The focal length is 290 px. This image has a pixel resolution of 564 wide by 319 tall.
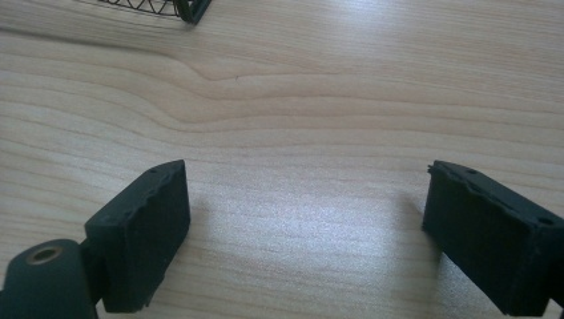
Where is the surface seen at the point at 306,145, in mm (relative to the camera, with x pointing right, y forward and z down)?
(10, 119, -6)

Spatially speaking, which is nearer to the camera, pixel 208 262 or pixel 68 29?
pixel 208 262

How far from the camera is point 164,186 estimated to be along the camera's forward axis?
7.4 centimetres

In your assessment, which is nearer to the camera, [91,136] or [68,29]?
[91,136]

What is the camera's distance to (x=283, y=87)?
0.439ft

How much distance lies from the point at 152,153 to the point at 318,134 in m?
0.069

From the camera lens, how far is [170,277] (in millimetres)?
96

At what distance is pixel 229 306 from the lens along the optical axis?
0.092 m

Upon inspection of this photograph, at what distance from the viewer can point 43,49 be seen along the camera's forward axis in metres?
0.145

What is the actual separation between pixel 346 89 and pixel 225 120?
57 mm

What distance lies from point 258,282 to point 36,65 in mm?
148

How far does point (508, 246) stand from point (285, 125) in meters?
0.085

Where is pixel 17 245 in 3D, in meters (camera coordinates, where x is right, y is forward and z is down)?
(-0.091, 0.100, 0.030)

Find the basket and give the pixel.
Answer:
(185, 7)

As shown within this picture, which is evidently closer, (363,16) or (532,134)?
(532,134)

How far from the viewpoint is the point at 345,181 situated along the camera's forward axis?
11.2 cm

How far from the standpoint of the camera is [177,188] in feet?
0.269

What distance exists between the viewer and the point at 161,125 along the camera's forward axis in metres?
0.124
